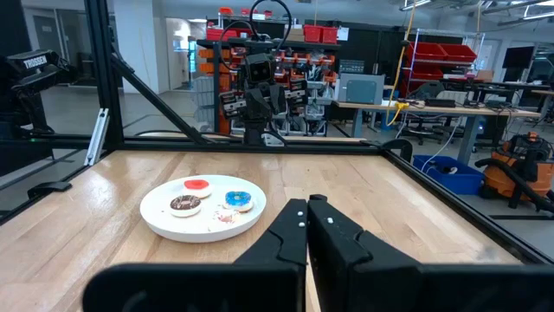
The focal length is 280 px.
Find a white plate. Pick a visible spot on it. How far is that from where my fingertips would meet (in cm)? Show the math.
Where the fingertips would meet: pixel (306, 205), depth ~ 10.9 cm
White plate: pixel (196, 229), depth ~ 37.6 cm
Forward = object depth - fingertip depth = 37.6 - 10.9 = 26.7 cm
Right of the fingertips ~ -12.2 cm
Down from the fingertips ~ 7.9 cm
Total distance = sqrt(forward**2 + right**2 + down**2) = sqrt(26.7**2 + (-12.2)**2 + 7.9**2) = 30.4 cm
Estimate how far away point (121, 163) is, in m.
0.626
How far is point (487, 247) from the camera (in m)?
0.404
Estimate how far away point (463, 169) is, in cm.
245.7
